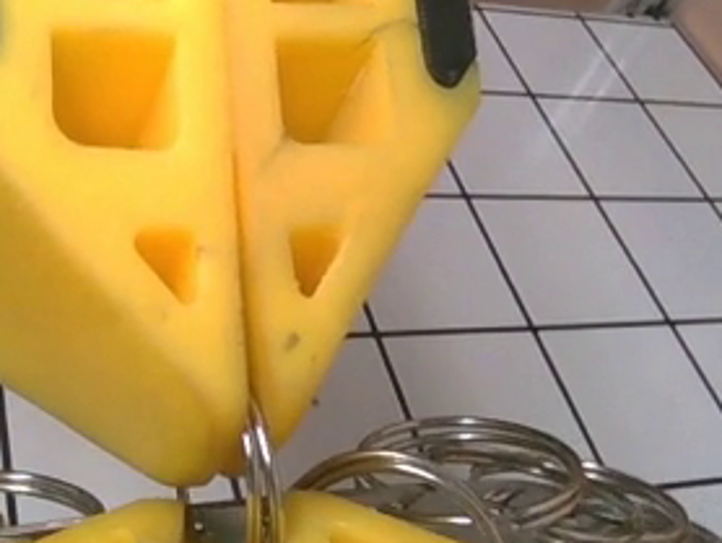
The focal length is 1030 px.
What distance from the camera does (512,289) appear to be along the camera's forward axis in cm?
61.9

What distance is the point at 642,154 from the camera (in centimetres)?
76.1

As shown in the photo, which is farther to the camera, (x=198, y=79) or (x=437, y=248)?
(x=437, y=248)

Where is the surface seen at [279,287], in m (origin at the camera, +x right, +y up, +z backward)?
(-0.007, -0.001, -0.083)

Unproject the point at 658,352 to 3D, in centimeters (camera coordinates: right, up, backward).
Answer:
(16.9, -4.5, -63.2)

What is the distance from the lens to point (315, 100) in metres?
0.096

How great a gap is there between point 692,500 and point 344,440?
0.189m

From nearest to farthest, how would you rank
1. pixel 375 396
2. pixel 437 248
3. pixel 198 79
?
pixel 198 79
pixel 375 396
pixel 437 248

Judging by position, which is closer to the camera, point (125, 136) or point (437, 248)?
point (125, 136)

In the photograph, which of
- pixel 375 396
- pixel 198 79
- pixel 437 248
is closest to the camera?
pixel 198 79

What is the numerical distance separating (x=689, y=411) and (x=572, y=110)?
25.1 centimetres

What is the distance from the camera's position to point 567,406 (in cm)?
57.6

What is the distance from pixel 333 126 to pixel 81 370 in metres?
0.034

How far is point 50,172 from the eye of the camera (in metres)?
0.075

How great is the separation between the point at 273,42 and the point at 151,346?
0.029 m

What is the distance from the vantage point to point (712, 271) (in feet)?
2.302

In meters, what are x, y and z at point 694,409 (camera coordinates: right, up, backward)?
(0.182, -0.075, -0.612)

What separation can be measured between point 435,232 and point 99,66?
1.792 feet

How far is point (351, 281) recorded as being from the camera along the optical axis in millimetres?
88

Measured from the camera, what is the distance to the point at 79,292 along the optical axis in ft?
0.256

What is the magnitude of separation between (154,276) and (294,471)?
0.416 metres

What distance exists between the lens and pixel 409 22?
9.5cm
